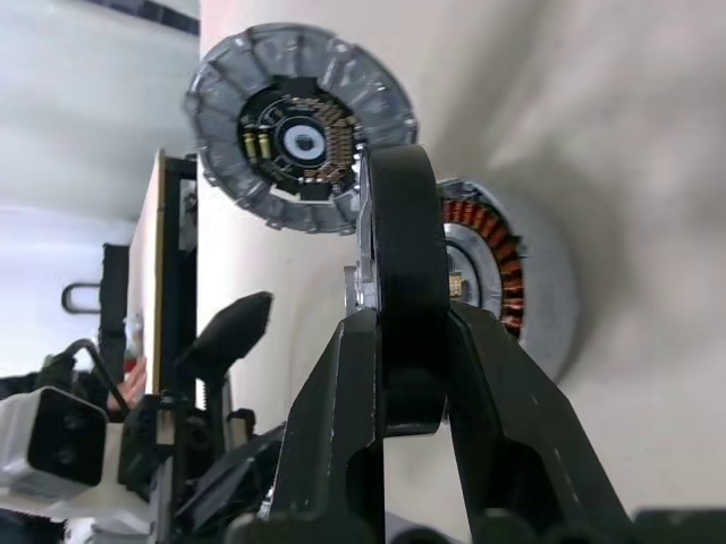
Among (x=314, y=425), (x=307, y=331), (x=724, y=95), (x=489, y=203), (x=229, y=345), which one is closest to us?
(x=314, y=425)

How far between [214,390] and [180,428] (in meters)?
0.029

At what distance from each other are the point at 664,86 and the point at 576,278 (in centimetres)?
6.3

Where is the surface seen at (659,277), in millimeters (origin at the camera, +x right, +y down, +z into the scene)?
(88, 2, 128)

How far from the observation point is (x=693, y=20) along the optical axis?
0.124 meters

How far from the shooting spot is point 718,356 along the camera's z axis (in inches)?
4.53

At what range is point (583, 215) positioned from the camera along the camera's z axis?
15.1cm

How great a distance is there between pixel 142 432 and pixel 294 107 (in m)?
0.154

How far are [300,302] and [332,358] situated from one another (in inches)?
10.96

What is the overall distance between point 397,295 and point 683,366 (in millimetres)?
92

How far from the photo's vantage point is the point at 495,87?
0.191 metres

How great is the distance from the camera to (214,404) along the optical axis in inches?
8.94

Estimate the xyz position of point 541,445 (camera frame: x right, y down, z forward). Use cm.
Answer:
(2.5, 2.4, 6.0)

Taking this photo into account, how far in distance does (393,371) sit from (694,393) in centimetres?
9.1

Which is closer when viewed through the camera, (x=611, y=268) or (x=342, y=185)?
(x=611, y=268)

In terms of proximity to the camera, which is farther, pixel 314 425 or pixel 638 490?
pixel 638 490

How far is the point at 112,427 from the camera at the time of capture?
0.190 metres

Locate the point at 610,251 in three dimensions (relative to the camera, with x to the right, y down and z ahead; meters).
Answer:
(0.081, -0.007, 0.142)

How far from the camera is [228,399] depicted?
238 millimetres

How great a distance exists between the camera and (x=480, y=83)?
7.83 inches

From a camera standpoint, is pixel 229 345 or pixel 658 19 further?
pixel 229 345

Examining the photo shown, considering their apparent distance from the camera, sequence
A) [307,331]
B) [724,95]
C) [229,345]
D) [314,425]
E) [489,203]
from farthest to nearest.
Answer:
[307,331], [229,345], [489,203], [724,95], [314,425]

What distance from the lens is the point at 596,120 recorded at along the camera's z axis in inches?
5.84
